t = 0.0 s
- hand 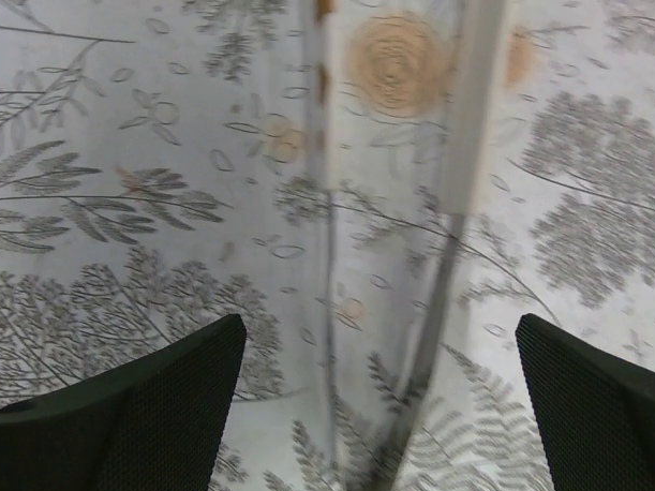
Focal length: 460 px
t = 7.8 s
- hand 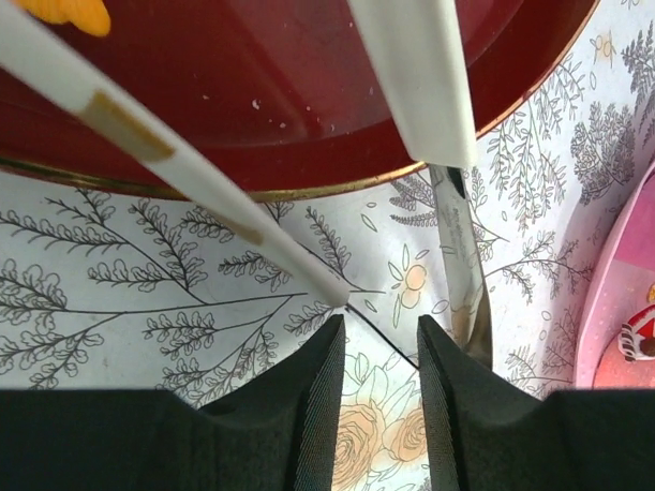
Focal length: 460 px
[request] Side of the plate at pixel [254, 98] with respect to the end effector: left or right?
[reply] left
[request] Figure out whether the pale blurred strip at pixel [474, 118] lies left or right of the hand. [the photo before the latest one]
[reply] right
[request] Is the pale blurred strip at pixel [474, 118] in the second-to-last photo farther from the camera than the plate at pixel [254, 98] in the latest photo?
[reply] yes
